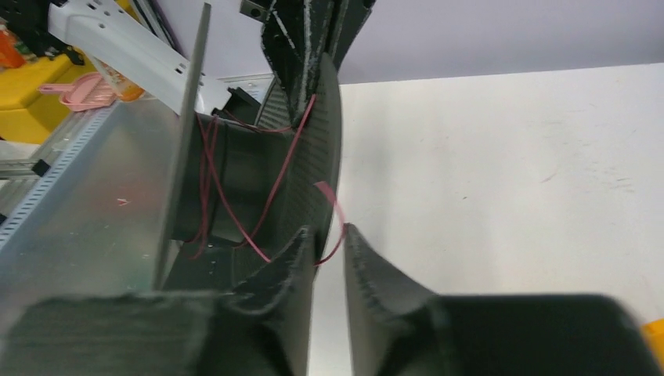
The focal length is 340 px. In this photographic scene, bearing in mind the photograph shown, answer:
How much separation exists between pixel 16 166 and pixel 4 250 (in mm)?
212

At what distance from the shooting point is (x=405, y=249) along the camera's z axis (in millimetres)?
438

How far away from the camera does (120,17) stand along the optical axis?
1.321 ft

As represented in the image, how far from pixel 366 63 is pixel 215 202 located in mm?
597

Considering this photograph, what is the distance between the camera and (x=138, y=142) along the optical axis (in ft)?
2.252

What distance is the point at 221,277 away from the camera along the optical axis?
0.454m

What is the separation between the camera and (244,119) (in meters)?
0.495

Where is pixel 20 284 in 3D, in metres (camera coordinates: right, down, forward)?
(-0.471, 0.141, 0.506)

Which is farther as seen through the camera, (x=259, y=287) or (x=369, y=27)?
(x=369, y=27)

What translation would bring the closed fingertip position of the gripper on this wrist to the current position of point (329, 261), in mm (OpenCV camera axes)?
(-3, 74, 296)

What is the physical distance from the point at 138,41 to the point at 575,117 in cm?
63.7

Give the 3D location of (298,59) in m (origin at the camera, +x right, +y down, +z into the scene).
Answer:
(-0.020, -0.076, 0.194)

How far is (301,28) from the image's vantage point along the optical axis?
200mm

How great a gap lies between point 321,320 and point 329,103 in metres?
0.305

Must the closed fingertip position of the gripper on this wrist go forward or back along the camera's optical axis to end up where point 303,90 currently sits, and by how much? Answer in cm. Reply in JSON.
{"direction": "forward", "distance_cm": 3.5}

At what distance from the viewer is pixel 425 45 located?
662 millimetres

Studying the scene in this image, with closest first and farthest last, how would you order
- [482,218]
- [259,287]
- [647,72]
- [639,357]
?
[639,357]
[259,287]
[482,218]
[647,72]

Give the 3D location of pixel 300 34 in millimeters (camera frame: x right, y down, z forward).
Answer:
(-19, -93, 200)

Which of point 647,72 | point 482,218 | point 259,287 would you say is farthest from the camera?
point 647,72

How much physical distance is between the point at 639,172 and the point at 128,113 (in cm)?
94.2

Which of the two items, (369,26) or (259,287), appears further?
(369,26)

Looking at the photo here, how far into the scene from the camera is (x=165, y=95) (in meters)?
0.440

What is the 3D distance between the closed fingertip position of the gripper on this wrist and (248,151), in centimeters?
8.4

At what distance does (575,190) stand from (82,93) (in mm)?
1049

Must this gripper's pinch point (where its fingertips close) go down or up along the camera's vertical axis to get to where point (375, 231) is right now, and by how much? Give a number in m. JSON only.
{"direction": "down", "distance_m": 0.037}

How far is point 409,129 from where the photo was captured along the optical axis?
0.575m
